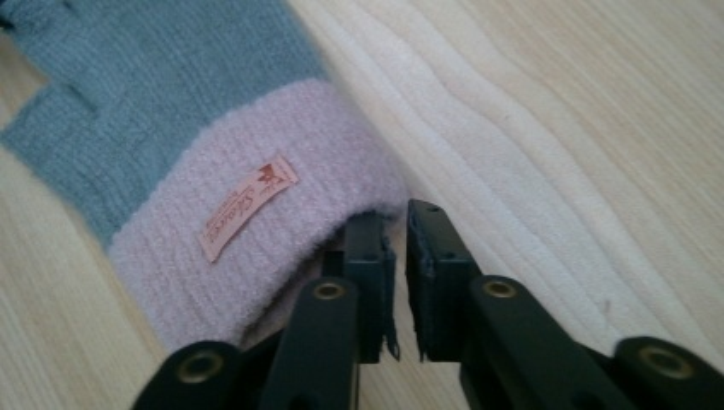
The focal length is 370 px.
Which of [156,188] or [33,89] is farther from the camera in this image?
[33,89]

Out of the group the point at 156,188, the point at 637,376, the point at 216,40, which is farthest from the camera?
the point at 216,40

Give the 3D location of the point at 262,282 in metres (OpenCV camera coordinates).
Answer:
(-0.024, 0.019, 0.088)

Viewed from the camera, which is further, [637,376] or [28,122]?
[28,122]

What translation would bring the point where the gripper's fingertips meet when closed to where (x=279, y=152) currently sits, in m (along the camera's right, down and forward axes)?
(-0.036, -0.023, 0.009)

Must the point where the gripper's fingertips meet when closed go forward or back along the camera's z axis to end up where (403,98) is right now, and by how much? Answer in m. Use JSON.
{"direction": "forward", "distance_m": 0.032}

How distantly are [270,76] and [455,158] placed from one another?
74 mm

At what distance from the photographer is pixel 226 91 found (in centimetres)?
12.5

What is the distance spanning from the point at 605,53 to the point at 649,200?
0.06 m

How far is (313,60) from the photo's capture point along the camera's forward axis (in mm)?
141

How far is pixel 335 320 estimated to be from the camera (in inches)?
2.41

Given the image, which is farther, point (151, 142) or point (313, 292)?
point (151, 142)

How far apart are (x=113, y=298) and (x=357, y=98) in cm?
11.5

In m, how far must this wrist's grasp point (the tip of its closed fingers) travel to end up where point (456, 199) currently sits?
0.04

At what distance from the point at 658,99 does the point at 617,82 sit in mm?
17

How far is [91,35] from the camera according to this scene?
0.13 m

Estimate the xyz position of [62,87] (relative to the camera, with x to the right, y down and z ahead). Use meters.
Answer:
(-0.101, -0.039, 0.124)

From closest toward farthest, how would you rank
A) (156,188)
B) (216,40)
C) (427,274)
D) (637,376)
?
(637,376) < (427,274) < (156,188) < (216,40)

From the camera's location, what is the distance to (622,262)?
132mm

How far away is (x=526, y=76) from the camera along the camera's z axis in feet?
0.48

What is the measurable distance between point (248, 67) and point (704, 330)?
18.5 centimetres

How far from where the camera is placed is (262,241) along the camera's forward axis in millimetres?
102

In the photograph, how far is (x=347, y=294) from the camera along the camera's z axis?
0.07m

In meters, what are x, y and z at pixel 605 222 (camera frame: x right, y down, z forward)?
(0.089, 0.007, 0.134)

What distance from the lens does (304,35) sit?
0.14m

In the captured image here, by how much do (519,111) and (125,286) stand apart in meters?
0.16

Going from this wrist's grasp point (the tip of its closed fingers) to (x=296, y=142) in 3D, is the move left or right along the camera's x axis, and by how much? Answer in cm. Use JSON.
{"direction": "left", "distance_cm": 3.0}
